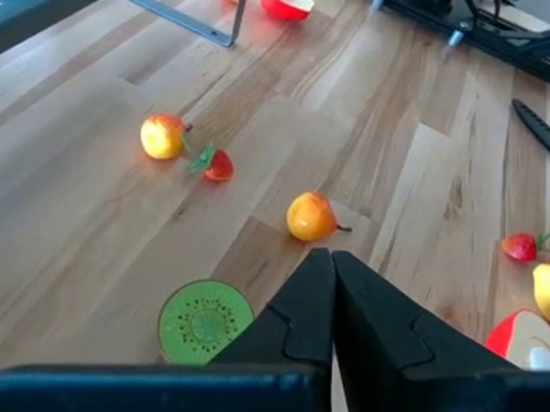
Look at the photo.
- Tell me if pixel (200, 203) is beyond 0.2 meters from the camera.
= Yes
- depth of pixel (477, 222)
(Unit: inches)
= 14.4
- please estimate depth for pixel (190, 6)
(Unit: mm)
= 459
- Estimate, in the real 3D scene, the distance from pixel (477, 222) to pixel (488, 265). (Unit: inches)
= 1.6
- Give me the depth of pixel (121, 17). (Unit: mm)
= 421
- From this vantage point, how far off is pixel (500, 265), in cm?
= 34.3
